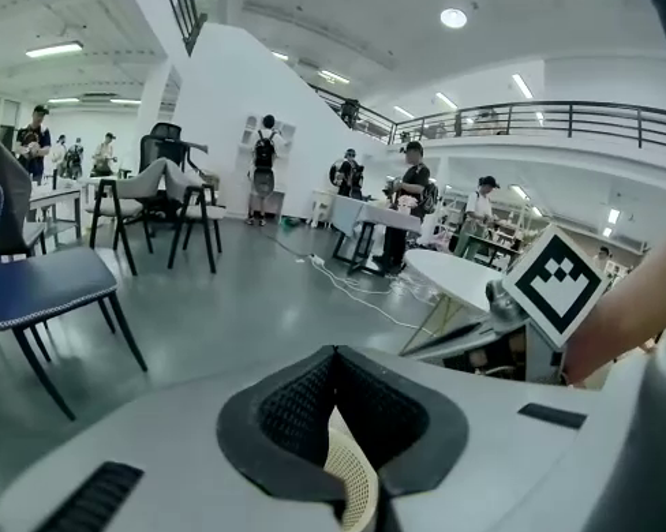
Please report the distance between the lens and the spot at pixel <367, 56>. -> 4.71 meters.
Please report the distance between the lens and the spot at pixel <198, 70>. -> 2.34 meters.
Please report the distance between the lens and the spot at pixel <356, 62>. -> 5.12 meters.
Please report the distance between the lens and the spot at pixel <344, 176>. -> 3.90 meters.
Please report the distance between the lens and the spot at pixel <422, 85>. -> 5.39 meters.
Please report the distance between the lens and the spot at pixel <225, 127>. -> 3.00 meters.
In this picture, how far from the camera is the spot at pixel <315, 93>? -> 3.42 meters.
